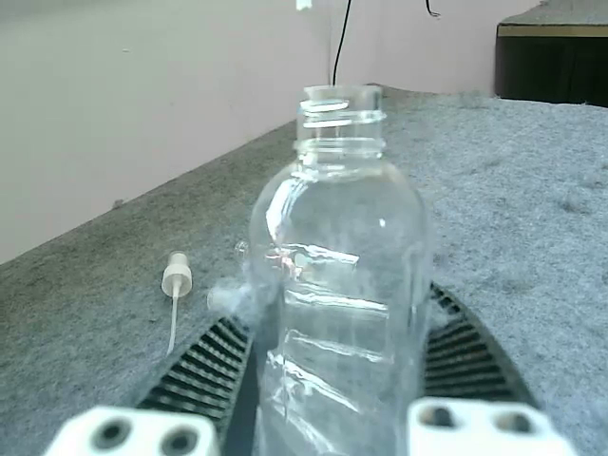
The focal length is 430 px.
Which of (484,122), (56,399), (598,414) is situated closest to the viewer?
(598,414)

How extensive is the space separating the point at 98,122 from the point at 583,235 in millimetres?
461

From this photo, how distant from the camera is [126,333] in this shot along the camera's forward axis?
0.31m

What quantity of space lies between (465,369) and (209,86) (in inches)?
20.06

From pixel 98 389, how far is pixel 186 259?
121mm

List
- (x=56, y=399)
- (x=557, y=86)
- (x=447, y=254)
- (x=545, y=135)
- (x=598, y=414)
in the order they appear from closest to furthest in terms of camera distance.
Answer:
(x=598, y=414), (x=56, y=399), (x=447, y=254), (x=545, y=135), (x=557, y=86)

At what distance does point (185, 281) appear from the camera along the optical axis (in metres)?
0.34

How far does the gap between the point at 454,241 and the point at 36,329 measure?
336 millimetres

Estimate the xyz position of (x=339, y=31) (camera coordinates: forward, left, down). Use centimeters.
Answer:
(67.0, -5.6, -30.7)

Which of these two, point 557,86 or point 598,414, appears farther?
point 557,86

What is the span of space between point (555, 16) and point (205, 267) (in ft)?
3.71

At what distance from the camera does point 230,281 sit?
0.35m

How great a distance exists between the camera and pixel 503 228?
35.4cm

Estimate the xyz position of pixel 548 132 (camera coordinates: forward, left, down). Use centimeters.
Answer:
(49.1, -27.9, -11.0)

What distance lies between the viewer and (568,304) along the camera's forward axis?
277mm

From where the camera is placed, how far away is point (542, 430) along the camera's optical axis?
7.2 cm

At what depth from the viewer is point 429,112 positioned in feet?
1.98

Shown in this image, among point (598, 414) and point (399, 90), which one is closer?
point (598, 414)

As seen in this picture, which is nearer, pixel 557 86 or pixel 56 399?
pixel 56 399

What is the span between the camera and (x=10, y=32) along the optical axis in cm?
37.3

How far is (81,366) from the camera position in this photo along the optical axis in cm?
29.3

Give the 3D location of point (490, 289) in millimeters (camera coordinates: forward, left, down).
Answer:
(298, -129, 42)

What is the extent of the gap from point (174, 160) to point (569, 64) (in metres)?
1.04
